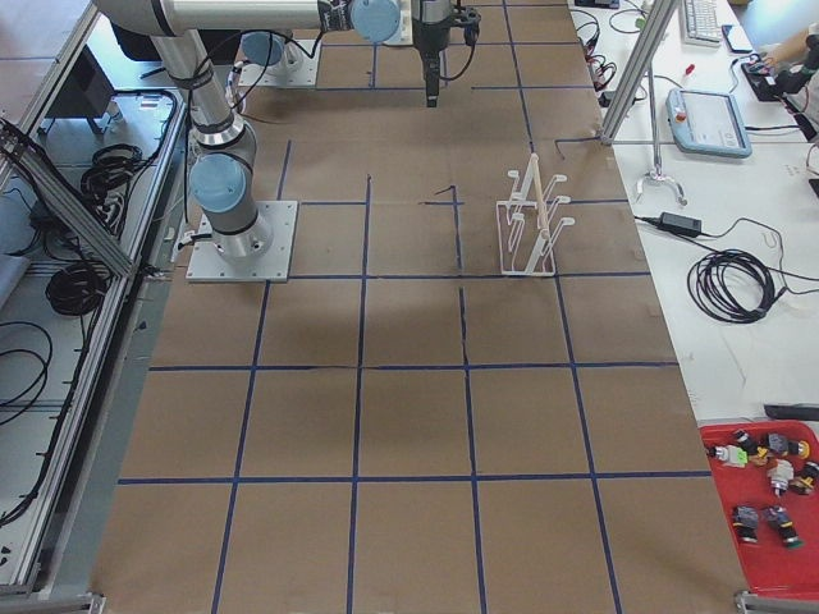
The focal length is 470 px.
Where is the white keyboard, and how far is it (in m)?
(698, 27), 1.762 m
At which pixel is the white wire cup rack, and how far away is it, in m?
(530, 227), 1.234 m
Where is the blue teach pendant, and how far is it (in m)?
(703, 120), 1.523 m
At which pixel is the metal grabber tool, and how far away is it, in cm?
(658, 174), 143.3 cm
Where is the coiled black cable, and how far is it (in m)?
(731, 284), 1.243 m
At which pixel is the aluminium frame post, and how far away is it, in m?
(654, 27), 1.105 m
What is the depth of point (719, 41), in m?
1.759
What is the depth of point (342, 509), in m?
0.915
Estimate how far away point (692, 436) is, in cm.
97.8
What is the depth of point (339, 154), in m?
1.393
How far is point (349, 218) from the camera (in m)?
1.275
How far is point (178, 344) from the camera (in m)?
1.092
